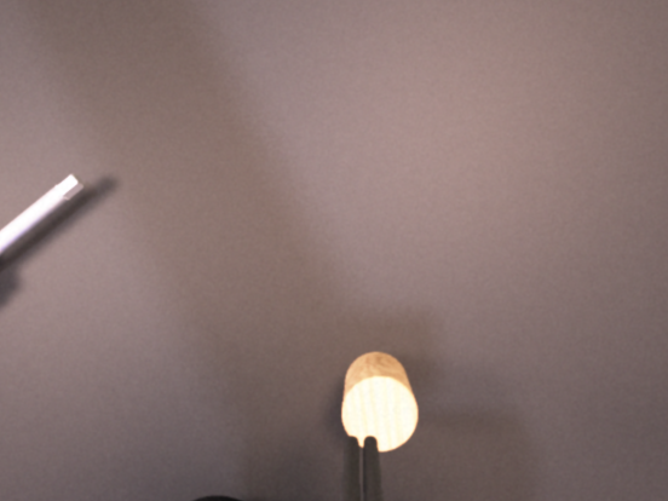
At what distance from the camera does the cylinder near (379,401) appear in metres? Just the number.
0.214

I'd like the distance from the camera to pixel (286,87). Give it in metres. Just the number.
0.263

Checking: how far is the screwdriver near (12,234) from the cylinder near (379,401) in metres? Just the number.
0.190

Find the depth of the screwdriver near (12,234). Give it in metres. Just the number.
0.254

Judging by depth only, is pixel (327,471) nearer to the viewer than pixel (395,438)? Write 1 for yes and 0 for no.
0

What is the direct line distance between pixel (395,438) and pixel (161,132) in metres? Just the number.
0.185

